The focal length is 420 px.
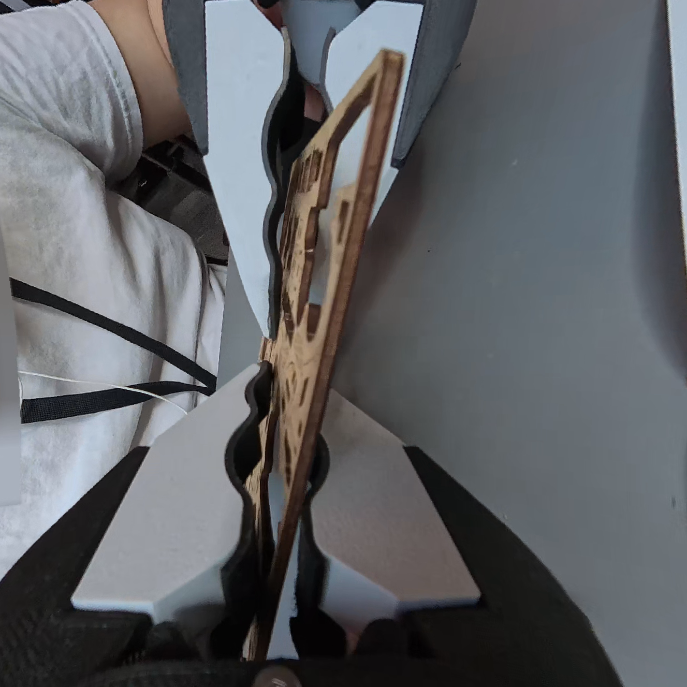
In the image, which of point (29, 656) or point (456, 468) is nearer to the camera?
point (29, 656)

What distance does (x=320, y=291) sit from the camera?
0.151 meters

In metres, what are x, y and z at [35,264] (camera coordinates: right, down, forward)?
(-0.219, -0.055, 0.277)

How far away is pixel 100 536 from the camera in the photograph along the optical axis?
0.212 feet

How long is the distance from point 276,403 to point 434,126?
17.5 centimetres

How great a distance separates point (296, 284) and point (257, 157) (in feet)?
0.183

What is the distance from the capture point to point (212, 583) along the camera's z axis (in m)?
0.061

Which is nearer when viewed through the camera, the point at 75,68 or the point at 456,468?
the point at 456,468

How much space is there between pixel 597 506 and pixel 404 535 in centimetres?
9.8

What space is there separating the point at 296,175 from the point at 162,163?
32.32 inches

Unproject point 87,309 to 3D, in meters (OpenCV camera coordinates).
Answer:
(-0.185, -0.023, 0.281)

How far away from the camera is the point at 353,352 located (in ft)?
0.738

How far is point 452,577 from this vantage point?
0.066 metres

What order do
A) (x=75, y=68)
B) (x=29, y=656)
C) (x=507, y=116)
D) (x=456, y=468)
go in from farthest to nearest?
(x=75, y=68) → (x=507, y=116) → (x=456, y=468) → (x=29, y=656)

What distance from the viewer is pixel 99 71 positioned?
13.18 inches

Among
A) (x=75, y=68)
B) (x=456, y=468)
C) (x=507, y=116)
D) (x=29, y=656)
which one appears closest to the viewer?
(x=29, y=656)

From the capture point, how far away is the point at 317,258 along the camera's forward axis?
12.8 cm

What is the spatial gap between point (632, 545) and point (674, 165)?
0.119 metres

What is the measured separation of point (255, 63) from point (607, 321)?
13.9cm

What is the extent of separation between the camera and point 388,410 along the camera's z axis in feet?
0.657

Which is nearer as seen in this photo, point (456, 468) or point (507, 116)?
point (456, 468)

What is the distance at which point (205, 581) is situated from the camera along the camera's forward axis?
0.060 m

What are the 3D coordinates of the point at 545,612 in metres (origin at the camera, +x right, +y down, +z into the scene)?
(0.030, 0.041, 0.062)
